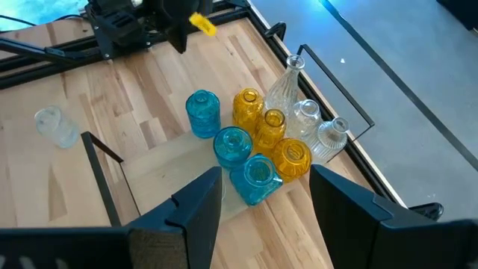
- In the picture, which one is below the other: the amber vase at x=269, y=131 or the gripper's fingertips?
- the gripper's fingertips
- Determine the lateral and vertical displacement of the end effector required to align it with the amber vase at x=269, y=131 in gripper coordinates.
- 35mm right and 89mm down
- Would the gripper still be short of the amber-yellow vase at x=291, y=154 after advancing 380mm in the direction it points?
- no
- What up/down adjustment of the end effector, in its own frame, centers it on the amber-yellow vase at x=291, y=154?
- 118mm down
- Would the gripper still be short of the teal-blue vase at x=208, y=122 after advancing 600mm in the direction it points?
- no
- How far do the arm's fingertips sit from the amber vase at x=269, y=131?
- 317mm
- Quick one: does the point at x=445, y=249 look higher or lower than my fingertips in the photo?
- lower
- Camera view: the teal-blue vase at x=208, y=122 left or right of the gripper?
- left
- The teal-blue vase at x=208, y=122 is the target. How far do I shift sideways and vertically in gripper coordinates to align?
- 74mm left and 76mm down
